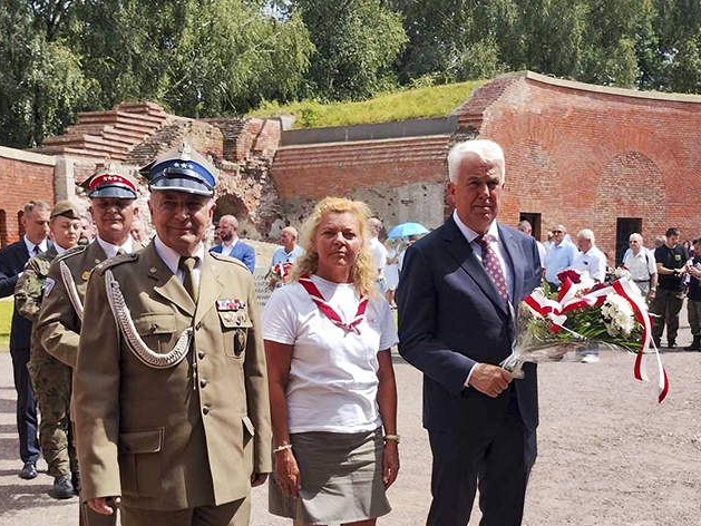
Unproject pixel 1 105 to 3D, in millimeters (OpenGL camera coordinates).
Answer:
(-12162, 5498, -28953)

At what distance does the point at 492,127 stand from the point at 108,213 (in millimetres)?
21170

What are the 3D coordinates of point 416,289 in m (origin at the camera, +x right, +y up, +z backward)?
(0.27, -0.11, -3.38)

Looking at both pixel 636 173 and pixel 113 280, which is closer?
pixel 113 280

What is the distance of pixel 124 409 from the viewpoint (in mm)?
2795

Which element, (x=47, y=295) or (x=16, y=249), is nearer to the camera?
(x=47, y=295)

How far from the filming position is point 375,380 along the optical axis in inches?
138

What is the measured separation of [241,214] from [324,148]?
12.0ft

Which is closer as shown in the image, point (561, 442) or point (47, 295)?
point (47, 295)

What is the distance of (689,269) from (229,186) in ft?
57.5

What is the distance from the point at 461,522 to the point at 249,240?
24746 millimetres

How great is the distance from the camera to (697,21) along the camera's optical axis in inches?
1853

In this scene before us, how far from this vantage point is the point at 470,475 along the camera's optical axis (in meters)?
3.34

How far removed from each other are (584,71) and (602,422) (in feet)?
127

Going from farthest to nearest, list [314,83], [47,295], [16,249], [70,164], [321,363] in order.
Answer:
[314,83]
[70,164]
[16,249]
[47,295]
[321,363]

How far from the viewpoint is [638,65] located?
157 feet

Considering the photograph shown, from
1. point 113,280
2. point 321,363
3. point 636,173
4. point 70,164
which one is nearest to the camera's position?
point 113,280

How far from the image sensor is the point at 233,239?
8.14 m

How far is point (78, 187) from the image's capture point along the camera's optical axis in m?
23.8

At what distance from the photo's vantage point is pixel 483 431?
3.31 m

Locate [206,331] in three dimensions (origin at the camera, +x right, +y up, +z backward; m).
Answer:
(-0.51, -0.24, -2.92)

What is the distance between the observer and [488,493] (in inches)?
134

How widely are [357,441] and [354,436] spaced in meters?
0.03
